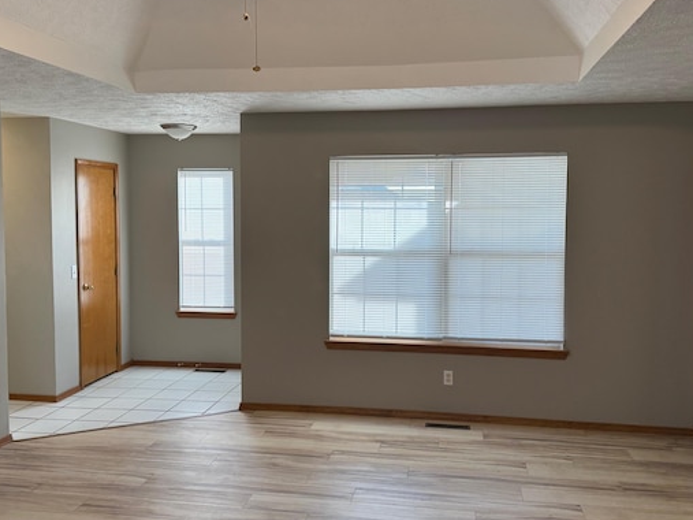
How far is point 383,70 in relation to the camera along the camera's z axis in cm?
368

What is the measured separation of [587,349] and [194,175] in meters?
3.98

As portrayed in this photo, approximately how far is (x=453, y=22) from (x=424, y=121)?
114cm

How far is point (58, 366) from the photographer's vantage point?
5.29 metres

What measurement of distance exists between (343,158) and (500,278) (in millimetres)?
1464

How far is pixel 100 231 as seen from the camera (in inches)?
232

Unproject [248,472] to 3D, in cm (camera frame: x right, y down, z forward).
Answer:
(-60, 128, 382)

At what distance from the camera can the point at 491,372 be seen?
15.3ft

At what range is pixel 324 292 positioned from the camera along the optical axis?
15.8 feet

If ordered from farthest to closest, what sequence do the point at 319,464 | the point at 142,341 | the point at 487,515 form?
the point at 142,341
the point at 319,464
the point at 487,515

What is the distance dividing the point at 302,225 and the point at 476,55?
1865 millimetres

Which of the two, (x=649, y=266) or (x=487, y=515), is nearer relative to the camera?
(x=487, y=515)

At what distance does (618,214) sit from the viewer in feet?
14.4

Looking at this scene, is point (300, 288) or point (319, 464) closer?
point (319, 464)

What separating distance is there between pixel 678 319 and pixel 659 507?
58.6 inches

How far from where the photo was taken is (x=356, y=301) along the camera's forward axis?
15.8 ft

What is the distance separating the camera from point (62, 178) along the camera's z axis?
527 cm

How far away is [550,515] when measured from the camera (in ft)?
10.9

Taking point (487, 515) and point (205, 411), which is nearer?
point (487, 515)

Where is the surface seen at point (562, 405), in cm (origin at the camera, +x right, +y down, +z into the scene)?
(156, 105, 459)

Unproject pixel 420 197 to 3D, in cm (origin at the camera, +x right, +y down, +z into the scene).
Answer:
(55, -46, 465)

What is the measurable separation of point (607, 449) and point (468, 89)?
2524mm

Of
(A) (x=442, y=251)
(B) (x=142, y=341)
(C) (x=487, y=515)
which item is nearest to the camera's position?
(C) (x=487, y=515)
